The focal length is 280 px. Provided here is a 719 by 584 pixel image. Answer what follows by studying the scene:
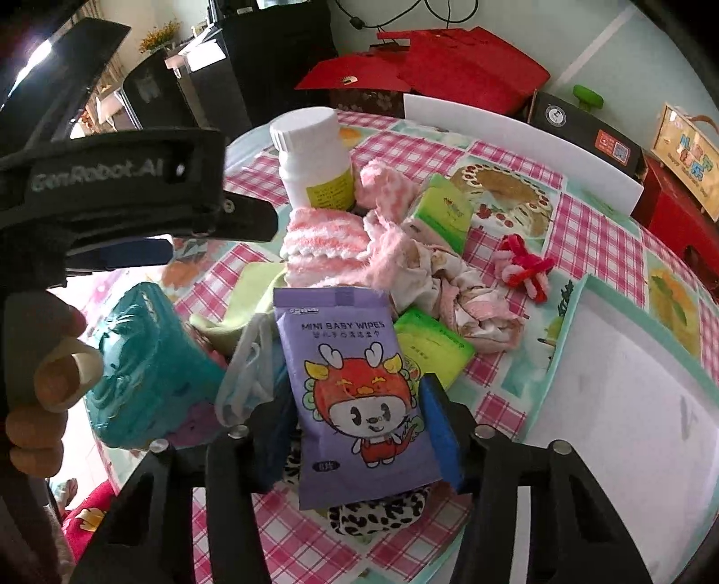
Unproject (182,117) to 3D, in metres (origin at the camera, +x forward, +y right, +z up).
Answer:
(0.446, -0.429, 0.466)

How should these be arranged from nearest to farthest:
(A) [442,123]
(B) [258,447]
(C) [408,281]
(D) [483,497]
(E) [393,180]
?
(D) [483,497]
(B) [258,447]
(C) [408,281]
(E) [393,180]
(A) [442,123]

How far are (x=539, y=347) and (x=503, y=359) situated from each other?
0.030 metres

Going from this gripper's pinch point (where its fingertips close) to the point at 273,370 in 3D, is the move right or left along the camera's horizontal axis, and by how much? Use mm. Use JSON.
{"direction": "left", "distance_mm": 44}

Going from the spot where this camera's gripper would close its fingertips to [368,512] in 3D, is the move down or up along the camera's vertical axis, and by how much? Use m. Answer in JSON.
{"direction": "down", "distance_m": 0.046}

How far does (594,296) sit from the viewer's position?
0.484ft

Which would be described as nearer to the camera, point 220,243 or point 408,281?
point 408,281

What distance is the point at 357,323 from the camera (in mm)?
127

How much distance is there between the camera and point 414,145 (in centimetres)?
29.2

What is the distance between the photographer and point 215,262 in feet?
0.781

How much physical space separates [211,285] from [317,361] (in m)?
0.167

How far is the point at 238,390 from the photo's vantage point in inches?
4.79

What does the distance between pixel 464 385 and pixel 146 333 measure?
0.565 feet

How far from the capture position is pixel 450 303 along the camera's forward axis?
0.152m

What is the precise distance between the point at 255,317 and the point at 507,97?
0.419 metres

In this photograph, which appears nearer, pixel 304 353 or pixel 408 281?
pixel 304 353

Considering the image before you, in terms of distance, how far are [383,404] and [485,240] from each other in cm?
17.0

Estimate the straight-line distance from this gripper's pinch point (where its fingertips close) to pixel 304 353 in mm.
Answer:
34

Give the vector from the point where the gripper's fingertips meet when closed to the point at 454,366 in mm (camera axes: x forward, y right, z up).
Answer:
(8, 50, 6)

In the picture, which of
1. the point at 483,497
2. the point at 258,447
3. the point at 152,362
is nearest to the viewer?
the point at 483,497

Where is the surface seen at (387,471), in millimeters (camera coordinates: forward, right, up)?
(92, 11, -62)

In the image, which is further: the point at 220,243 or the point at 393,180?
the point at 220,243

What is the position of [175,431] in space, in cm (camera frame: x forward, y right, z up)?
(11.2, -9.7, -6.5)

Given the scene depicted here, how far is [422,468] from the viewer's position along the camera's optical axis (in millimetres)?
96

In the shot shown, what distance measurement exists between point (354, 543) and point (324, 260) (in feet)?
0.586

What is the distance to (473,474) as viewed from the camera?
2.37 inches

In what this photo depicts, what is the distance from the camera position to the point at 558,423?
12.4 cm
